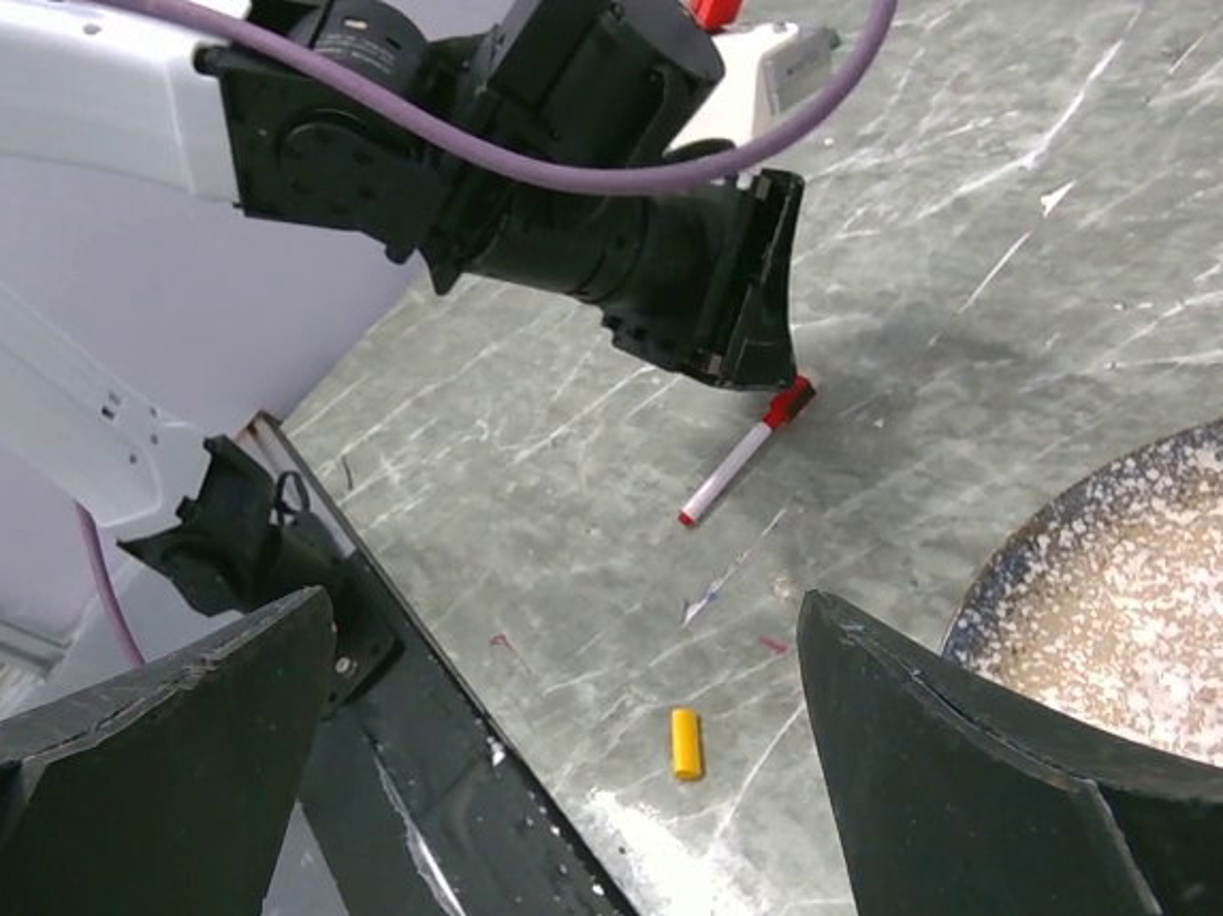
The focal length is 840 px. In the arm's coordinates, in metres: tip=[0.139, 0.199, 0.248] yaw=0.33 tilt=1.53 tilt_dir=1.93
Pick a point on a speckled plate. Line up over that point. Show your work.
Speckled plate: at (1113, 609)
Spot straight below the gripper: (925, 890)
Error right in the picture ≈ 0.094 m
Error up in the picture ≈ 0.088 m
Picture right, in the arm's axes = (cos(yaw), sin(yaw)) = (cos(0.33), sin(0.33)) = (0.946, 0.324)
Picture up, in the arm's axes = (-sin(yaw), cos(yaw)) = (-0.324, 0.946)
Move = error right · picture right + error up · picture up = 0.094 · (0.946, 0.324) + 0.088 · (-0.324, 0.946) = (0.060, 0.114) m
New position = tip + move = (0.139, 0.199) + (0.060, 0.114) = (0.199, 0.313) m
Length of the move = √(0.060² + 0.114²) = 0.129 m
Lined up to begin with (within 0.02 m)? 0.129 ≥ 0.02, so no
